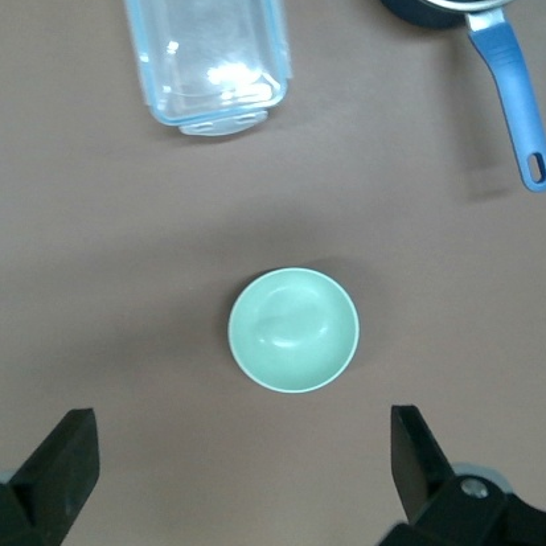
| forward gap from the fingertips along the approach axis to the blue handle at (496, 42) | 32.9 cm |
| the bowl at (294, 327) depth | 58.8 cm |
| lateral move to align with the blue handle at (496, 42) | 21.5 cm to the right |
| fingers-to-blue handle at (496, 42) vertical offset, gripper frame | 19.7 cm up |
| the bowl at (294, 327) lateral offset from jaws | 3.3 cm to the right |
